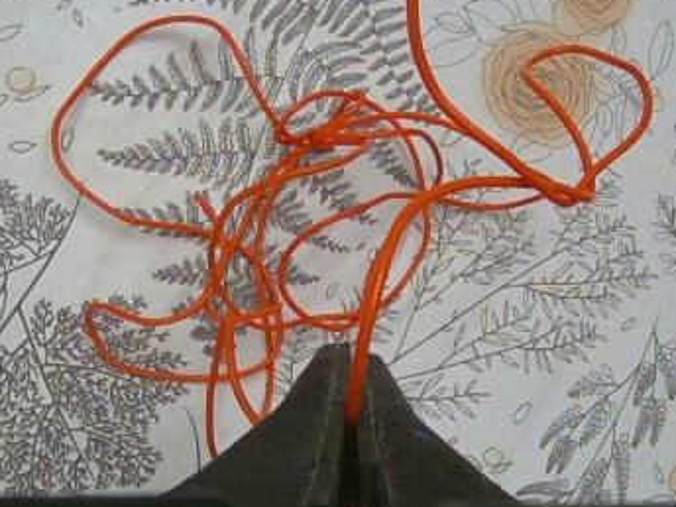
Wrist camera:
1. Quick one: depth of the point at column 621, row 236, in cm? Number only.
25.3
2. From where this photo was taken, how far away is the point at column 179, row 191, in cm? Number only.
22.8
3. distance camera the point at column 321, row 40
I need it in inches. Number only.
9.5
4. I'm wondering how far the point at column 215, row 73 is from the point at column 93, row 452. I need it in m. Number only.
0.116
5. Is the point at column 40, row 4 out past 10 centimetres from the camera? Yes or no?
Yes
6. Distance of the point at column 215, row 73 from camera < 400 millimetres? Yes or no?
Yes
